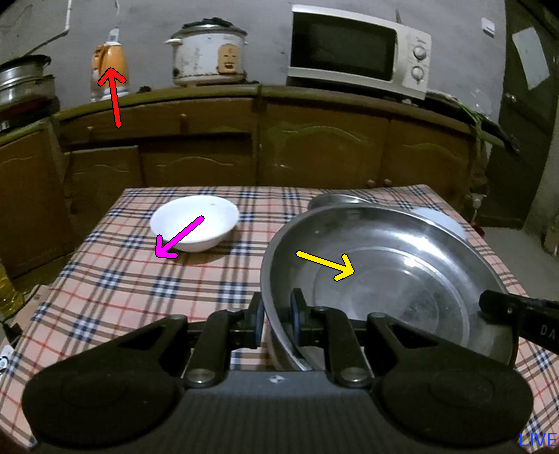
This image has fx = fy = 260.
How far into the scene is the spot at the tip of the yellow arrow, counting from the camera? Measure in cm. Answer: 21.2
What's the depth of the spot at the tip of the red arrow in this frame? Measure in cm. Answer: 62.6
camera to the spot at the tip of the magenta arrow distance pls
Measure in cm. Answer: 40.6
